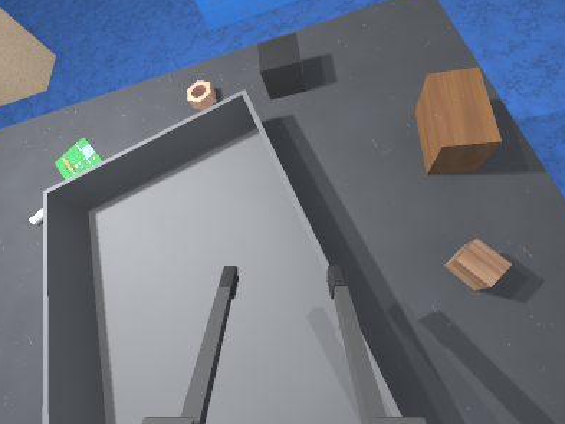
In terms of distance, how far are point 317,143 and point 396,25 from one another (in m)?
0.189

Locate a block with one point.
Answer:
(478, 265)

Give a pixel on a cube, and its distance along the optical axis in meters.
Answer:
(281, 66), 0.295 meters

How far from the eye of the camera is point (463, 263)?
0.209 meters

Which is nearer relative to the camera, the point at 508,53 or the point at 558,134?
the point at 558,134

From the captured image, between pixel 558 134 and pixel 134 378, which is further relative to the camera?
pixel 558 134

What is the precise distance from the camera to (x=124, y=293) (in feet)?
0.969

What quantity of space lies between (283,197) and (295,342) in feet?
0.443

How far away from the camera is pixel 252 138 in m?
0.324

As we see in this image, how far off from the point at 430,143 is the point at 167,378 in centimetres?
31.8

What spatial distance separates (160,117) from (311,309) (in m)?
0.316

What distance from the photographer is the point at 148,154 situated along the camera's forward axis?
304mm

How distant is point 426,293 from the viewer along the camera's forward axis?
23.6cm

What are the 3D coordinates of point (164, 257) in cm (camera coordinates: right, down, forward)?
(-12.6, 4.8, 29.8)

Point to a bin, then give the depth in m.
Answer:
(157, 295), 0.286 m

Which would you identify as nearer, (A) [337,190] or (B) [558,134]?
(A) [337,190]

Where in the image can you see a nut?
[197,92]

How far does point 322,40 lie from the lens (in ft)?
1.159

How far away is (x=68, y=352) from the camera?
25.1 cm

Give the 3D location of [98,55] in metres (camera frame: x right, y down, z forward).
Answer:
(-1.140, -0.972, 1.658)

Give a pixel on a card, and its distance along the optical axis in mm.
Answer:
(78, 160), 381 mm

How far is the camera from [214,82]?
373 mm
